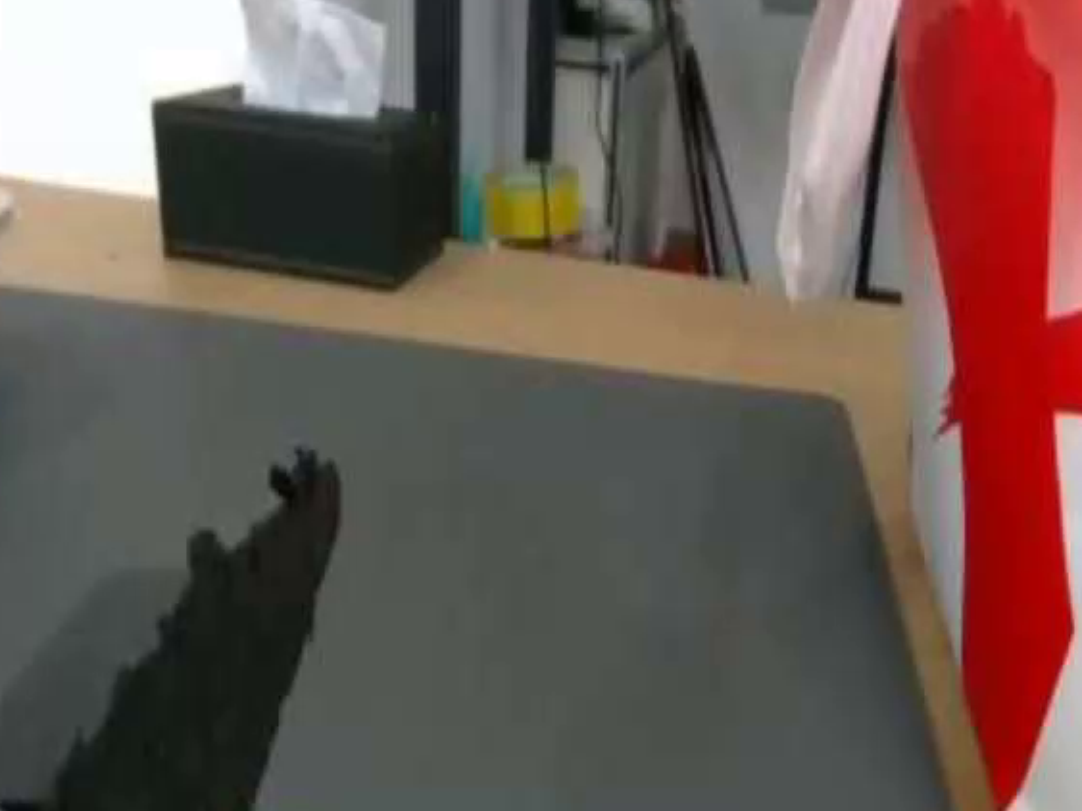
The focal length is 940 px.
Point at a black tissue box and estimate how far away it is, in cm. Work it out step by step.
Location: (273, 191)
Opposite edges: (159, 167), (452, 207)
Size in pixels = sqrt((452 - 159)^2 + (207 - 167)^2) = 296 px
True size: about 23.4 cm
Distance = focal length * true size / size in pixels = 940 * 23.4 / 296 = 74.3 cm
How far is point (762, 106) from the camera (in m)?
2.970
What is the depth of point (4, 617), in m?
0.385
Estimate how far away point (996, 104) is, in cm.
28.4
